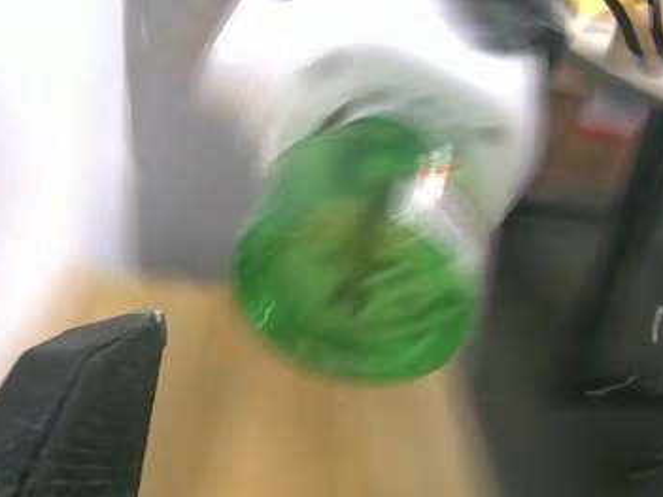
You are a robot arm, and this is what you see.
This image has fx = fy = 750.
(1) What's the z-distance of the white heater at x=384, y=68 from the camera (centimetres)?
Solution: Approximately 14.7 centimetres
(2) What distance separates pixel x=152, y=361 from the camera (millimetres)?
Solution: Approximately 100 millimetres
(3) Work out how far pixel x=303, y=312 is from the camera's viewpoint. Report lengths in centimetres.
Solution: Approximately 13.5 centimetres
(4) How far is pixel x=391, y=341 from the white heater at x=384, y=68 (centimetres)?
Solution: Approximately 5.3 centimetres
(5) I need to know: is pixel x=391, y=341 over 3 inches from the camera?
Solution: Yes
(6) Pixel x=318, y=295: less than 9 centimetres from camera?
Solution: No
